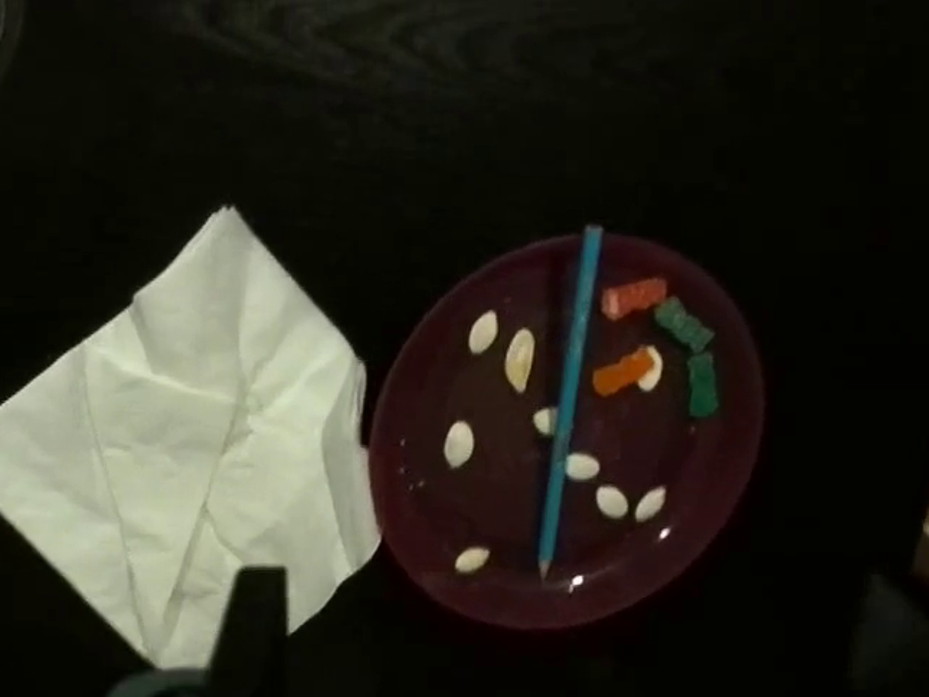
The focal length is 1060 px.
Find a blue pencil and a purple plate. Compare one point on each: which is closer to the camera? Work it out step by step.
Blue pencil: at (592, 232), depth ≈ 45.0 cm
Purple plate: at (451, 510), depth ≈ 49.6 cm
Comparison: 45.0 < 49.6
Closer to the camera: blue pencil
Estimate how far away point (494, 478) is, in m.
0.493
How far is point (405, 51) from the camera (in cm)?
41.7
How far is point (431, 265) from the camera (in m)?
0.452
